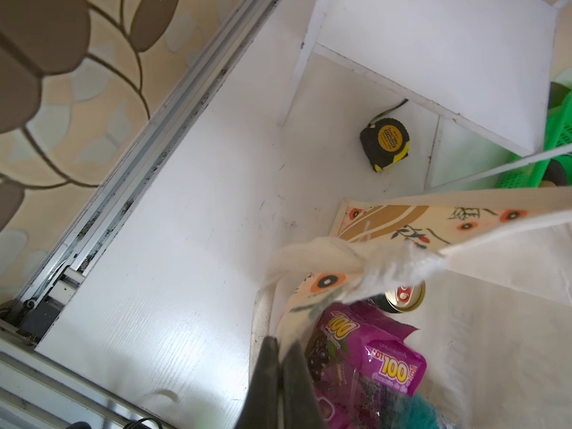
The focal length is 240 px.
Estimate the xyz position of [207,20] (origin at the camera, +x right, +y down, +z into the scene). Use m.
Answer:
(-0.127, -0.294, 0.384)

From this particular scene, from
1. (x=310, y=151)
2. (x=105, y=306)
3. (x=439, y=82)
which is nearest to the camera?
(x=439, y=82)

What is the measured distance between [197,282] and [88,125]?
22.5 cm

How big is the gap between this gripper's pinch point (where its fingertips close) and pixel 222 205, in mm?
280

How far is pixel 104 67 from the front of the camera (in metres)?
0.258

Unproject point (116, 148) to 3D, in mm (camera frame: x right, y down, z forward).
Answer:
(-249, -90, 345)

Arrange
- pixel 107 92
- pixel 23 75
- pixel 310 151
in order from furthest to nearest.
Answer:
pixel 310 151
pixel 107 92
pixel 23 75

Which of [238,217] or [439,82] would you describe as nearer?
[439,82]

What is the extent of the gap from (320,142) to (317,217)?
4.63 inches

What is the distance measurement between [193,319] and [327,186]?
0.270m

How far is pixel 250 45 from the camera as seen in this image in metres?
0.393

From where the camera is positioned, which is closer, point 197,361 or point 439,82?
point 439,82

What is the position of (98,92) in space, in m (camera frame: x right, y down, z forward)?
(-0.214, -0.130, 0.268)

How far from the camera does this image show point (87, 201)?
1.143ft

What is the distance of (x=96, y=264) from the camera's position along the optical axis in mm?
308

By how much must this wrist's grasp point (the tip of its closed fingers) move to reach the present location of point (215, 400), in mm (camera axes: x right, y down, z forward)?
(-92, 182, 224)

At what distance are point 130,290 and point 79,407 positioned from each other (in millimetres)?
133

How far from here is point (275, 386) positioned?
0.068 meters

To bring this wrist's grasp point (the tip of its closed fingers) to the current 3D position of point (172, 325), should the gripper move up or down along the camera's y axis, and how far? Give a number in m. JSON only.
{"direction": "down", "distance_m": 0.088}

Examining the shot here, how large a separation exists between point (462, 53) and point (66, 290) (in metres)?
0.551

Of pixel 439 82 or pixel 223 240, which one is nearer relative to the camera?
pixel 439 82

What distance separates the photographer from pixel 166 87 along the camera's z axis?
0.377 m

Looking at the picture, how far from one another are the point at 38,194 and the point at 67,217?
0.069m

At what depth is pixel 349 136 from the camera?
411 millimetres

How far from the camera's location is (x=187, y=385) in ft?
1.028

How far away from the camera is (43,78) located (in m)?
0.208

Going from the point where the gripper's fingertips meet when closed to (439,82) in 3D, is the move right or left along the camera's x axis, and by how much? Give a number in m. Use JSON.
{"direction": "right", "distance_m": 0.166}
